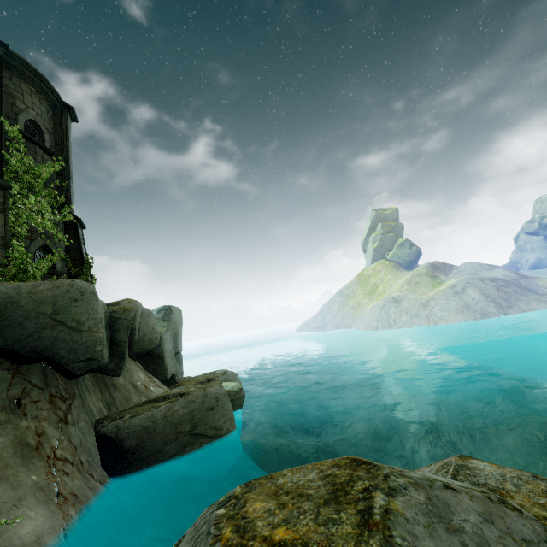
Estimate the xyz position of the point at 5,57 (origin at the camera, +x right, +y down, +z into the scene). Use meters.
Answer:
(-10.00, -8.06, 10.21)

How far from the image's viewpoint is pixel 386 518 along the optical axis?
1.40 m

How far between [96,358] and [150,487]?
12.6 feet

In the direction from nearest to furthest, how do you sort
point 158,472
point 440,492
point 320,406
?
point 440,492 < point 158,472 < point 320,406

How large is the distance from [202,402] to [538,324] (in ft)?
102

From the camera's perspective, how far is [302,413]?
27.1 metres

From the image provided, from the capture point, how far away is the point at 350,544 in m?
1.26

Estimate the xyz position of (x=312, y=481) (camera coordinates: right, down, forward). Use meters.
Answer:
(0.26, 1.37, 1.80)

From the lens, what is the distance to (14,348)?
6762 mm

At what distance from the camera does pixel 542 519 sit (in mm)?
2633

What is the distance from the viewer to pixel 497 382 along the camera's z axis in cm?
2036

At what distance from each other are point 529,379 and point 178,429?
25254 mm

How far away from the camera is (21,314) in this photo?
688 centimetres

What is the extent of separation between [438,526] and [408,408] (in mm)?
23854

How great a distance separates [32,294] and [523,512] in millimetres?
9527

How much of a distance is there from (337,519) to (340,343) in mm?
48069

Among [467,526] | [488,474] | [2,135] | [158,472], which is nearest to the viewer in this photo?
[467,526]

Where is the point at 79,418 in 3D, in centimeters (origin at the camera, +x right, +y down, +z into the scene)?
(-520, 388, 732)

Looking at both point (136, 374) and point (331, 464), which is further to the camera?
point (136, 374)

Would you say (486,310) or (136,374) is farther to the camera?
(486,310)

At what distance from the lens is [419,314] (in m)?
31.7

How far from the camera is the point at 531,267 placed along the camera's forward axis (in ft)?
168
